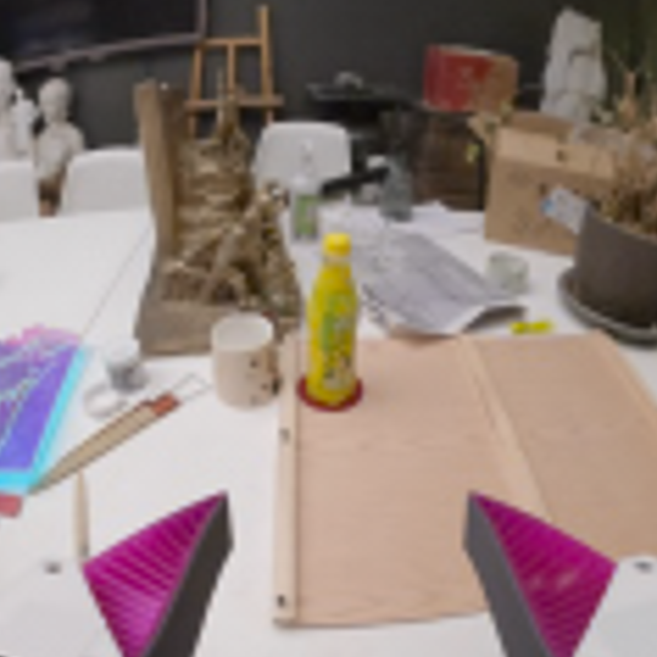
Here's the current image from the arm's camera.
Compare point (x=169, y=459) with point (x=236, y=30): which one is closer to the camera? point (x=169, y=459)
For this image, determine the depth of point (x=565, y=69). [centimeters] 203.5
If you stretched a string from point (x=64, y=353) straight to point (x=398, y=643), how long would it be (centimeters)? 60.5
